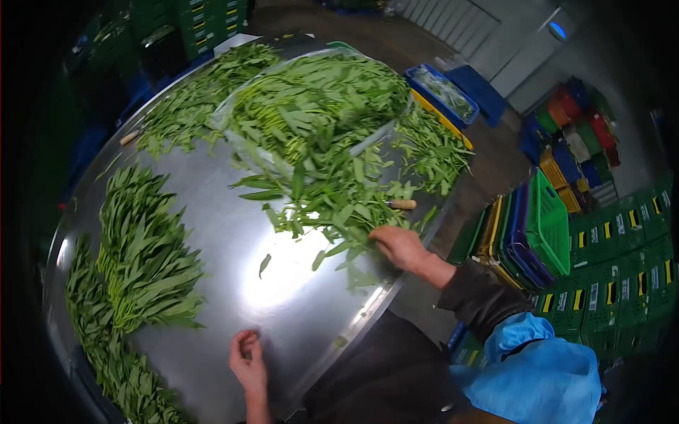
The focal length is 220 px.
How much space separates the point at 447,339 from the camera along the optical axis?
142.0cm

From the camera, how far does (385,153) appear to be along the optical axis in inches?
27.11

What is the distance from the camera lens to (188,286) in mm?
384

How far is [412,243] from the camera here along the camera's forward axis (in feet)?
1.43

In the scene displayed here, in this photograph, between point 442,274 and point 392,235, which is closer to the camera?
point 442,274

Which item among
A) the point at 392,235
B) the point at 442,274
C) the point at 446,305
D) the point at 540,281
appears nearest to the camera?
the point at 446,305

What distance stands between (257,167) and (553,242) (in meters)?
1.94

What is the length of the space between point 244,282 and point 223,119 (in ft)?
1.59

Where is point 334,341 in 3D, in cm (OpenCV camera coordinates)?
(-5.7, 31.4, 47.0)

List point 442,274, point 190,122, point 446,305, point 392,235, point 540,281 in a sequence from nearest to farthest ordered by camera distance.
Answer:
point 446,305, point 442,274, point 392,235, point 190,122, point 540,281

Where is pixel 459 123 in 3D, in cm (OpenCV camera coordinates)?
(75.1, -67.6, 139.1)

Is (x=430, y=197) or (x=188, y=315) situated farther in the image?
(x=430, y=197)

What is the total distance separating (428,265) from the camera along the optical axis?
41.8cm

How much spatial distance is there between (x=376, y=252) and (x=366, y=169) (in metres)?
0.25

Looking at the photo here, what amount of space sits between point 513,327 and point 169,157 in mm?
894

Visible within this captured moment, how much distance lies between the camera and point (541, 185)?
1.21 meters

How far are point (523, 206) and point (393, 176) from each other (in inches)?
39.94

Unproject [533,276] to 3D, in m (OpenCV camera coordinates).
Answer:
(1.072, 0.381, 0.971)

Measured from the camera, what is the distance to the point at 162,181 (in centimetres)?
44.4

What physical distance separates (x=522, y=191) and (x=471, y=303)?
1355mm

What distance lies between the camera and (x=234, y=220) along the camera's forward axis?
48.9 centimetres

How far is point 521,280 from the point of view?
1061 mm

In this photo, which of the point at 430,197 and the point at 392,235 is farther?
the point at 430,197
